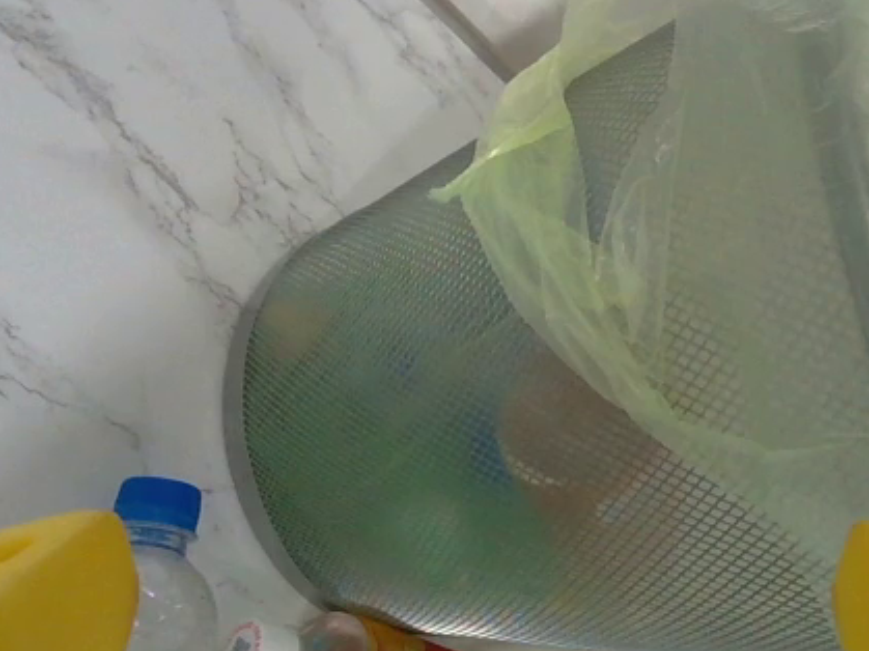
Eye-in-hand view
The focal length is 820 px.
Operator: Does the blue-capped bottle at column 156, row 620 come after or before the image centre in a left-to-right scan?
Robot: Before
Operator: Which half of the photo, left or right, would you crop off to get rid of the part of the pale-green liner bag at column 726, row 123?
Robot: Right
